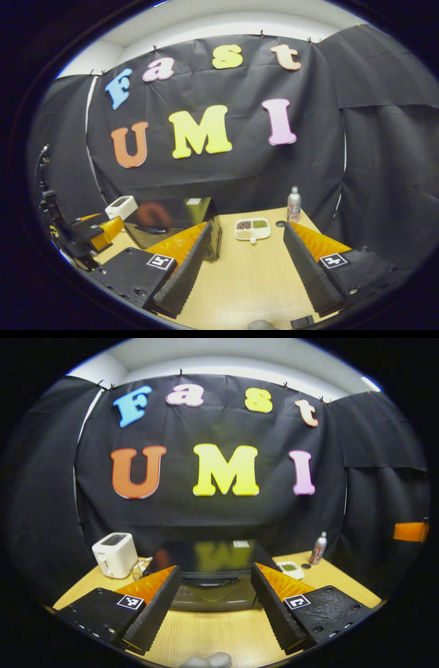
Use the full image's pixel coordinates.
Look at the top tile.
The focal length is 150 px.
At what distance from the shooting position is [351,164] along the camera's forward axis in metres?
0.597

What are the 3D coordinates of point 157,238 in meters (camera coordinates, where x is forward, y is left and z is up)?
(0.421, 0.233, -0.288)

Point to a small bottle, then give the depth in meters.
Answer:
(294, 204), 0.534 meters

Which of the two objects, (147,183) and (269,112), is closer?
(269,112)

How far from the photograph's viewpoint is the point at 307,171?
0.734 meters

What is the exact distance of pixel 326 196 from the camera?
0.732 meters

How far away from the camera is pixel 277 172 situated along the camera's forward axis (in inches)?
30.02

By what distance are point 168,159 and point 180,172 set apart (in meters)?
0.106

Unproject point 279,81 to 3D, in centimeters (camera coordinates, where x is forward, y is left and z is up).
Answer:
(69.7, -33.8, 59.1)

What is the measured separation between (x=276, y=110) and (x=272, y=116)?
0.147ft

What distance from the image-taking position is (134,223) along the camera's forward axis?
1.385 feet

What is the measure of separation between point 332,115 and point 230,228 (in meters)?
0.936

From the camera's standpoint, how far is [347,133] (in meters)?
0.602

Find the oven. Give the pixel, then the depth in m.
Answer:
[175, 224], 0.406 m

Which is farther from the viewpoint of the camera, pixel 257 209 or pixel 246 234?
pixel 257 209

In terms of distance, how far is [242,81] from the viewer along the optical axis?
0.734m

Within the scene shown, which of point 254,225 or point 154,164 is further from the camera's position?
point 154,164

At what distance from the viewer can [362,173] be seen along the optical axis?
0.508m

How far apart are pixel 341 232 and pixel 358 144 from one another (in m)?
0.693
